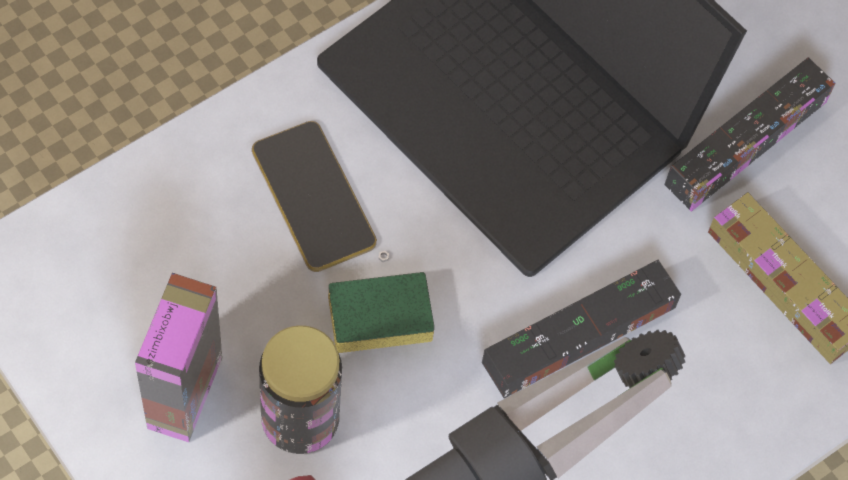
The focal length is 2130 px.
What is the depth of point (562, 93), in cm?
218.1
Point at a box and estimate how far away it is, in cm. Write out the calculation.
Location: (784, 274)
Edge pixels: (767, 296), (809, 257)
Apparent size = √((809 − 767)² + (296 − 257)²) = 57 px
Real size ≈ 5.7 cm
Distance from the camera = focal length × real size / apparent size = 2130 × 5.7 / 57 = 213.0 cm
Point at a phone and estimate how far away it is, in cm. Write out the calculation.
Location: (314, 196)
Edge pixels: (280, 212), (346, 179)
Apparent size = √((346 − 280)² + (212 − 179)²) = 74 px
Real size ≈ 7.5 cm
Distance from the camera = focal length × real size / apparent size = 2130 × 7.5 / 74 = 215.9 cm
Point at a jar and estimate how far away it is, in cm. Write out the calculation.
Location: (300, 389)
Edge pixels: (260, 389), (340, 389)
Apparent size = 340 − 260 = 80 px
Real size ≈ 7.1 cm
Distance from the camera = focal length × real size / apparent size = 2130 × 7.1 / 80 = 189.0 cm
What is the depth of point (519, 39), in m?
2.205
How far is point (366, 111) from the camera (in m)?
2.163
